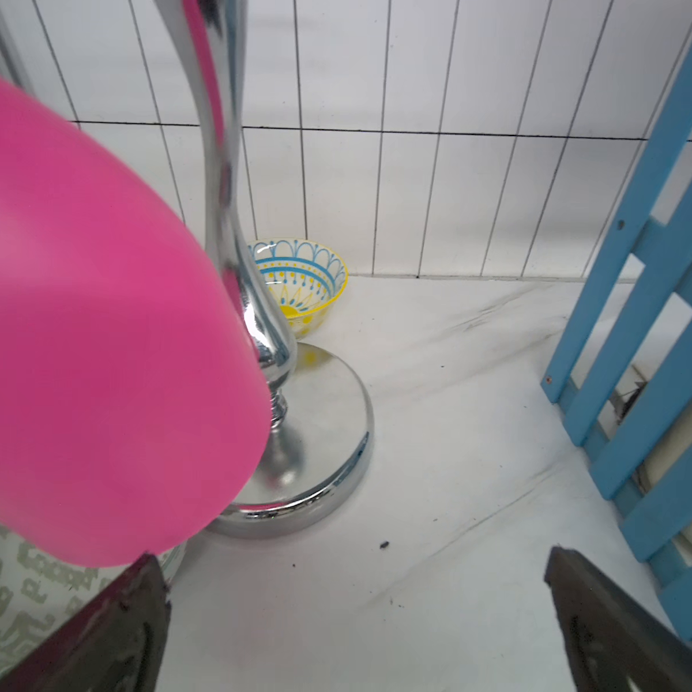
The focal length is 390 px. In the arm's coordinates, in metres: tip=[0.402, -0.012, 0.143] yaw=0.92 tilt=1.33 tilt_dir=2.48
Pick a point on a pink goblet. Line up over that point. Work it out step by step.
Pink goblet: at (5, 300)
Where the gripper would land: (337, 690)
Gap right in the picture ~ -0.063 m
Gap up in the picture ~ 0.018 m
Picture right, in the arm's axes = (cos(yaw), sin(yaw)) = (cos(0.92), sin(0.92)) = (0.606, 0.796)
Picture up, in the arm's axes = (-sin(yaw), cos(yaw)) = (-0.796, 0.606)
Move = gap right * picture right + gap up * picture up = -0.063 * (0.606, 0.796) + 0.018 * (-0.796, 0.606) = (-0.053, -0.039) m
New position = tip + move = (0.402, -0.012) + (-0.053, -0.039) = (0.349, -0.051) m
Distance to move = sqrt((-0.053)**2 + (-0.039)**2) = 0.066 m
Lined up already (within 0.02 m)? 0.066 >= 0.02, so no
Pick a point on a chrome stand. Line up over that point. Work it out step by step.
Chrome stand: at (297, 456)
Where the gripper would land: (337, 690)
Gap right in the picture ~ -0.026 m
Gap up in the picture ~ 0.103 m
Picture right, in the arm's axes = (cos(yaw), sin(yaw)) = (cos(0.92), sin(0.92)) = (0.606, 0.796)
Picture up, in the arm's axes = (-sin(yaw), cos(yaw)) = (-0.796, 0.606)
Move = gap right * picture right + gap up * picture up = -0.026 * (0.606, 0.796) + 0.103 * (-0.796, 0.606) = (-0.098, 0.042) m
New position = tip + move = (0.402, -0.012) + (-0.098, 0.042) = (0.304, 0.030) m
Distance to move = sqrt((-0.098)**2 + 0.042**2) = 0.107 m
Lined up already (within 0.02 m)? 0.107 >= 0.02, so no
